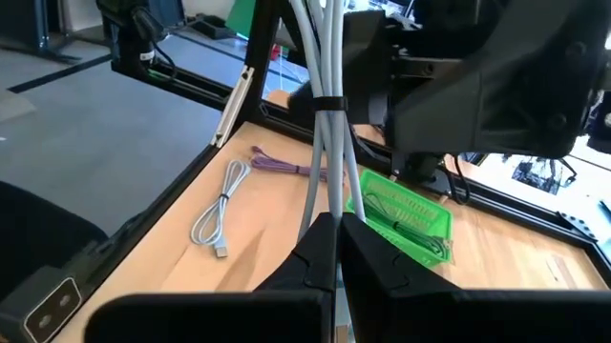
- How far does the surface at (8, 156) lie from the point of view of this shot, in mm? A rough figure will do. Number only.
= 1349
- How far does the surface at (579, 82) lie from the point of view of this shot, in mm? A rough figure will do. Number only.
= 111
- How far does the surface at (450, 112) lie from the point of view of this shot, in mm? A rough figure will do. Number only.
= 108
- How far does the surface at (201, 282) lie from the point of view of this shot, in mm? A rough figure will do. Number only.
= 338
- How far does the surface at (158, 165) lie from the point of view of this shot, in mm? A rough figure will do. Number only.
= 1556
- How far does the surface at (347, 290) lie from the point of view of this shot, in mm? A rough figure will do. Number only.
= 88
